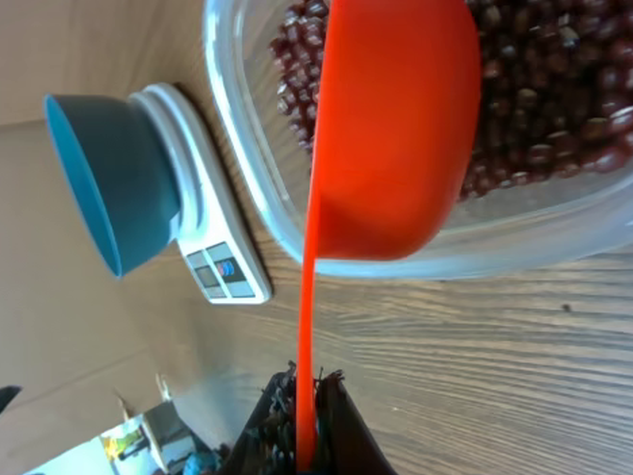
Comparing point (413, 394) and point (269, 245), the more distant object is point (269, 245).
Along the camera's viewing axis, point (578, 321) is 167 mm out.
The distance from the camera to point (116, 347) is 1080 mm.
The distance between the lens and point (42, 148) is 1016 mm.
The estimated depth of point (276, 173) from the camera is 181 mm.
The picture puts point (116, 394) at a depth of 1074 mm.
